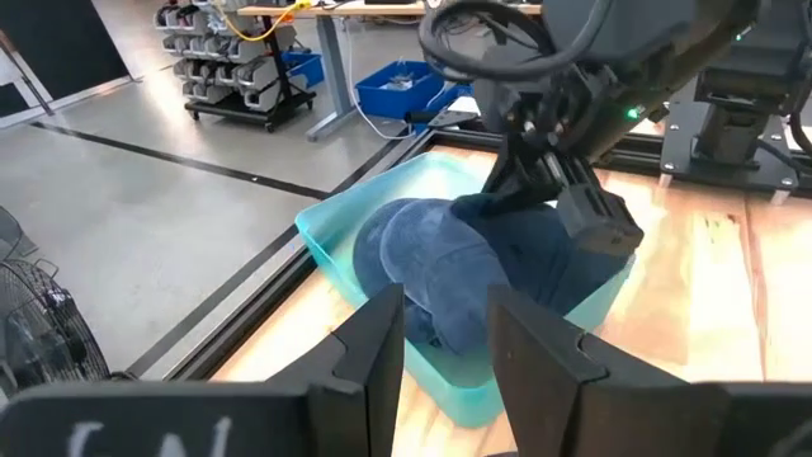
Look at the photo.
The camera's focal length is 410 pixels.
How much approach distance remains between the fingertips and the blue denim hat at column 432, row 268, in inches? 6.8 in
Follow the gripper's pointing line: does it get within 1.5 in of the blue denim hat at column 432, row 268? no
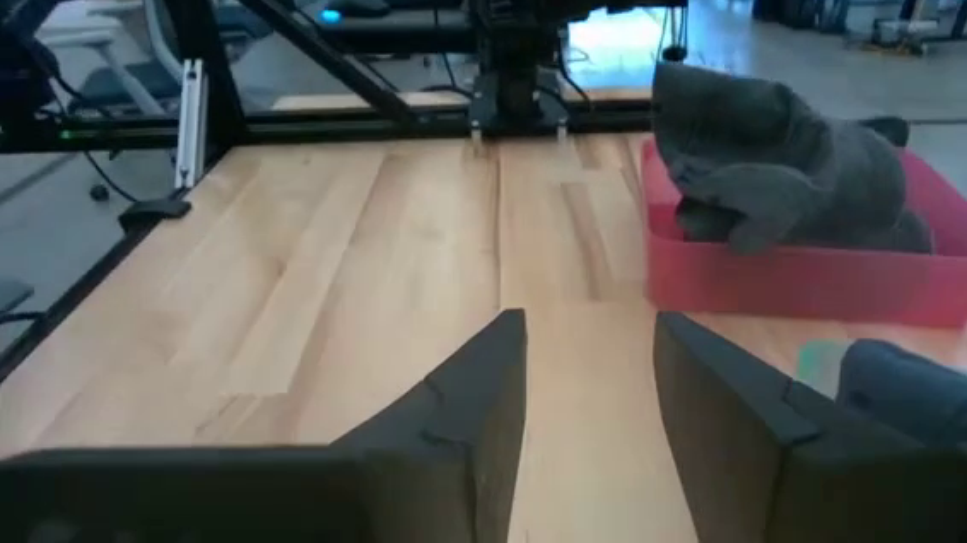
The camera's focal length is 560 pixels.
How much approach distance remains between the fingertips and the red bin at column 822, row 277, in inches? 10.0 in
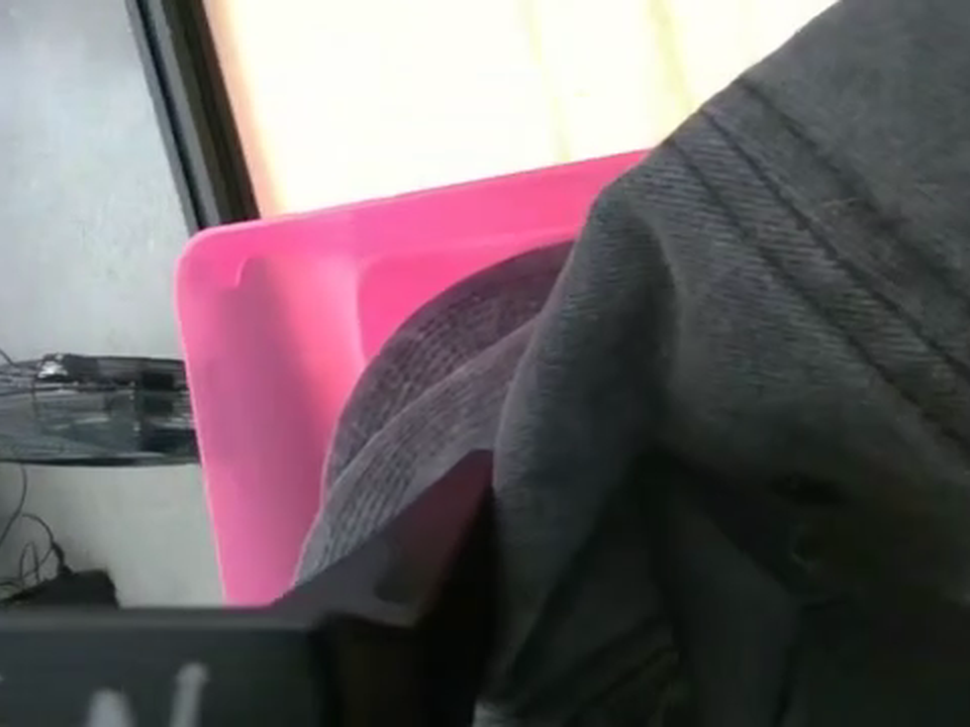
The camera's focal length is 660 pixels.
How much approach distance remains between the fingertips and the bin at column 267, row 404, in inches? 3.9 in
